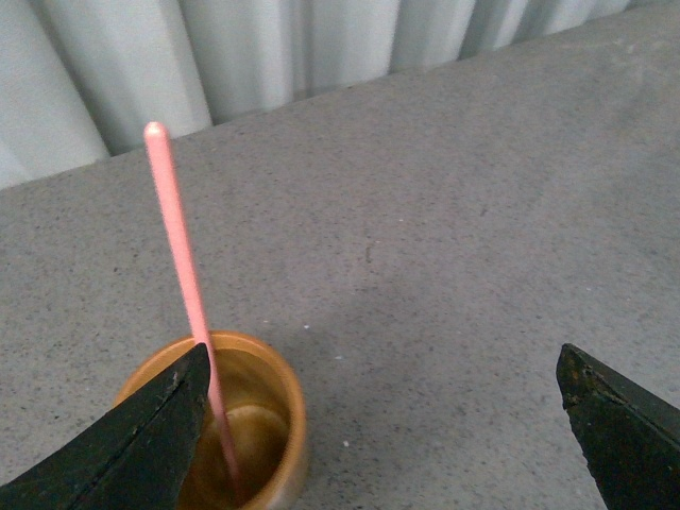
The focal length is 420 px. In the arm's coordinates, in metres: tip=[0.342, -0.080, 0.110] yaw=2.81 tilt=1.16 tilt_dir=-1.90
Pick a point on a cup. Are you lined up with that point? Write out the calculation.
Cup: at (260, 385)
Spot straight below the gripper: (347, 490)
Error right in the picture ≈ -0.050 m
Error up in the picture ≈ 0.042 m
Picture right, in the arm's axes = (cos(yaw), sin(yaw)) = (cos(2.81), sin(2.81)) = (-0.946, 0.326)
Picture up, in the arm's axes = (-sin(yaw), cos(yaw)) = (-0.326, -0.946)
Move = error right * picture right + error up * picture up = -0.050 * (-0.946, 0.326) + 0.042 * (-0.326, -0.946) = (0.034, -0.056) m
Goal = tip + move = (0.342, -0.080) + (0.034, -0.056) = (0.376, -0.136) m
Distance to move = sqrt(0.034^2 + (-0.056)^2) = 0.066 m
Lined up (within 0.02 m)? 0.066 >= 0.02, so no
